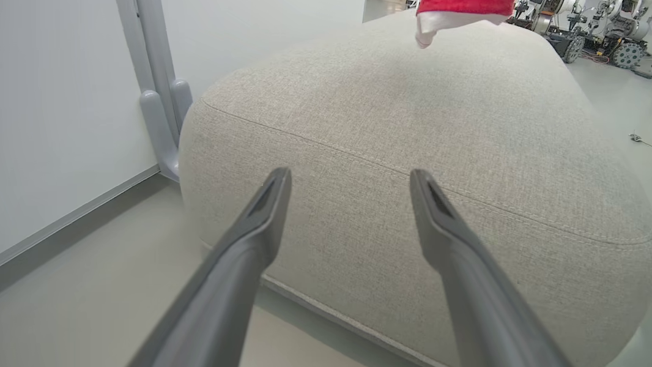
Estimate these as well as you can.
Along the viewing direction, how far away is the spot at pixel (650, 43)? 223.0 centimetres
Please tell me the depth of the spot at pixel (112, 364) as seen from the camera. 44.2 centimetres
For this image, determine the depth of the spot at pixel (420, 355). 37.3 centimetres
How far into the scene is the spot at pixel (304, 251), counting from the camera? 37.0 centimetres
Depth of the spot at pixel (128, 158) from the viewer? 64.4 centimetres
